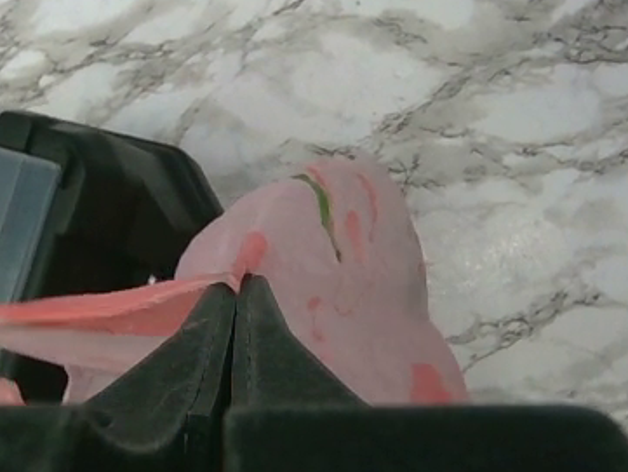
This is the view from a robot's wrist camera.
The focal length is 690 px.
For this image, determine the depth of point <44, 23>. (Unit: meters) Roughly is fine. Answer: roughly 0.54m
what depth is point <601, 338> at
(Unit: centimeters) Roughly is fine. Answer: roughly 44cm
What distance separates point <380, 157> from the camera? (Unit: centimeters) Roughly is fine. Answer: roughly 48cm
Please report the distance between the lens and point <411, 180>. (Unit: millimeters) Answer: roughly 470mm
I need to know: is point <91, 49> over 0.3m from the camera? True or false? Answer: true
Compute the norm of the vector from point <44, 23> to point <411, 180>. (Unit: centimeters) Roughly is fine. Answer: roughly 33cm
